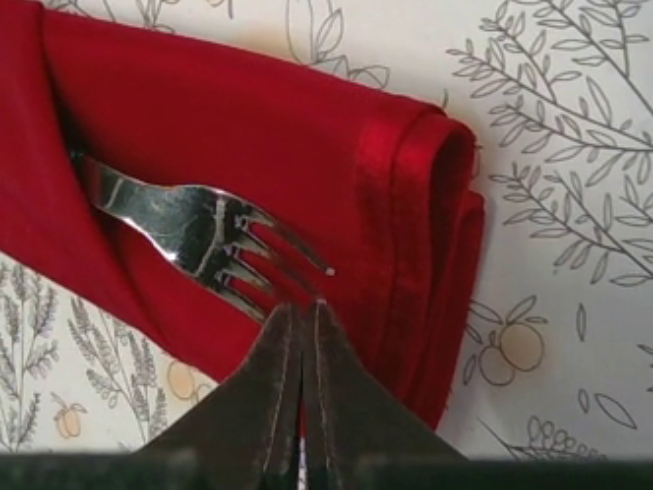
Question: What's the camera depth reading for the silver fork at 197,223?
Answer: 194 mm.

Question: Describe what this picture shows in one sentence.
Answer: A metal fork is partly tucked into a folded red cloth on a white surface printed with plants and fruit, with dark gripper fingers at the bottom edge.

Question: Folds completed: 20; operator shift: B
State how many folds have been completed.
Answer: 20 folds

